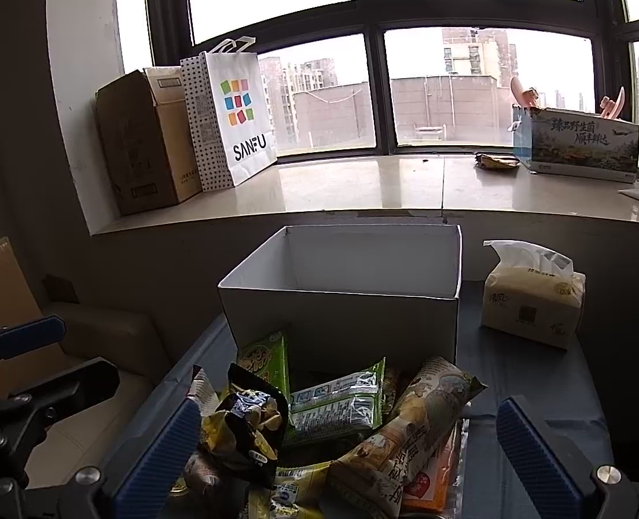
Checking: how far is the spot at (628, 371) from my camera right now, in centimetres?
50.8 centimetres
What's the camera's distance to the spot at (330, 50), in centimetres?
100.3 centimetres
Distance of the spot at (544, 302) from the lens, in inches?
14.8 inches
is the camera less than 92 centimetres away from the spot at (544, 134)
yes
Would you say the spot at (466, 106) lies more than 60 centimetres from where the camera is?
yes
